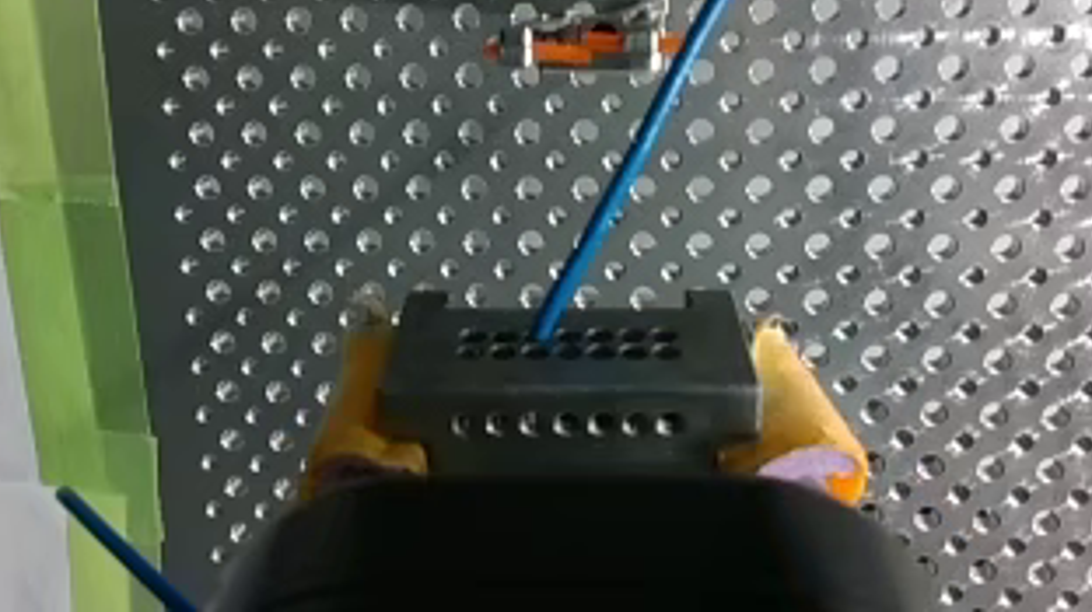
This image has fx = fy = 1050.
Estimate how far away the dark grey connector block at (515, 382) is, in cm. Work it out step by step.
Real size ~ 4.1 cm
Edges: (383, 382), (757, 382)
Apparent size = 757 - 383 = 374 px
Depth = focal length * real size / apparent size = 1050 * 4.1 / 374 = 11.5 cm
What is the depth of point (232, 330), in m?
0.40
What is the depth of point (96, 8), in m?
0.38
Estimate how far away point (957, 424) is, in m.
0.37
